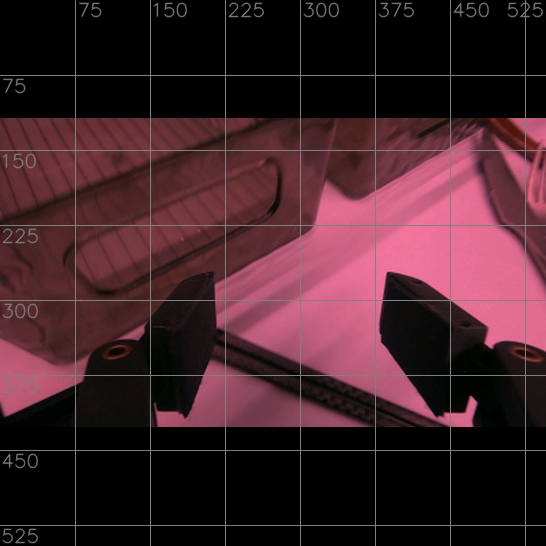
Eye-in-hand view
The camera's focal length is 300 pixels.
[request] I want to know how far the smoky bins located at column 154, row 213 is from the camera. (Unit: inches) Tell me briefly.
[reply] Roughly 4.0 in.
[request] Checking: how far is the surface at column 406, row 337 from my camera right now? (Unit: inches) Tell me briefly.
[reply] The depth is 3.3 in.
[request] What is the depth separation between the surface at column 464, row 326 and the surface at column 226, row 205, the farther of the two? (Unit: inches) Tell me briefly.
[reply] 2.1 in, approximately.
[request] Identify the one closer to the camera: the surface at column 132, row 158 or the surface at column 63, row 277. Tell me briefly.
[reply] The surface at column 63, row 277, it seems.
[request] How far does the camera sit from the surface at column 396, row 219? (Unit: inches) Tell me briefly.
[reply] Roughly 7.3 in.
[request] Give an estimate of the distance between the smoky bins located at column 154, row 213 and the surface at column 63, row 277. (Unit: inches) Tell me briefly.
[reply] About 1.4 in, straight-line.
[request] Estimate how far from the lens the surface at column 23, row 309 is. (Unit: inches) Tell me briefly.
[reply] I'd estimate 3.8 in.
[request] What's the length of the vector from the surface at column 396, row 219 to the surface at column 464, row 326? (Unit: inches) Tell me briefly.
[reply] Looks like 5.1 in.
